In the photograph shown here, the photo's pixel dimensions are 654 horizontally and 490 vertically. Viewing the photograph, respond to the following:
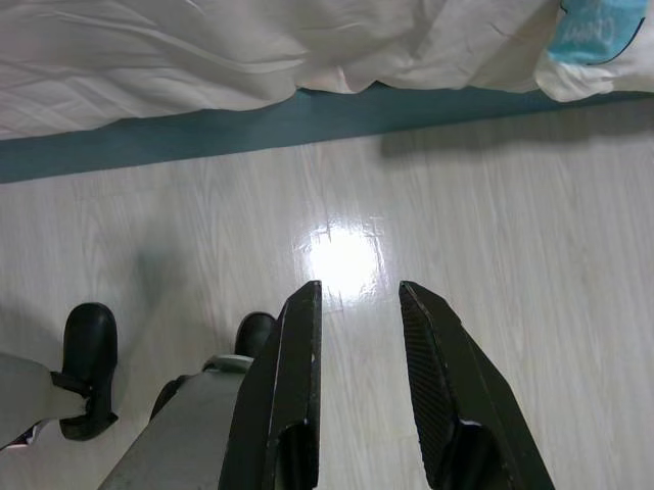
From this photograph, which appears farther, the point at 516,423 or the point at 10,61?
the point at 10,61

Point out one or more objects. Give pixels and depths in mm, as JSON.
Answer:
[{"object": "pale wood floor", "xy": [489, 224], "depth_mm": 687}]

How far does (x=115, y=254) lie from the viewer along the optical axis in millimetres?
612

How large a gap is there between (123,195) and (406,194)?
0.44 m

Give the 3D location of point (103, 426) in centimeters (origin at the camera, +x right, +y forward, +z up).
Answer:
(-32.2, 58.4, -27.0)

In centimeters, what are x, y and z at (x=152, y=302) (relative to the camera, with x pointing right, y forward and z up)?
(-26.4, 61.4, -9.6)

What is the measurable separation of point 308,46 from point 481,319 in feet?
1.69

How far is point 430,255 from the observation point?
67.0 cm

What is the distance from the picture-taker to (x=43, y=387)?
1.437 feet

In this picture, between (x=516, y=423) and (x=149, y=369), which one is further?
(x=149, y=369)

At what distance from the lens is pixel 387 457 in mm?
645

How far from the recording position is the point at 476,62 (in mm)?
397

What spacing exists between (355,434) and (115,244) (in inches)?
18.59

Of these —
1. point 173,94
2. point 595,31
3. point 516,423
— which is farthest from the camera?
point 173,94

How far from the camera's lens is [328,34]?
346 mm

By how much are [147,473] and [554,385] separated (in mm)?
719

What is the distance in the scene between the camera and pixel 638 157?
2.429 ft

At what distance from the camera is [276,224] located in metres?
0.64
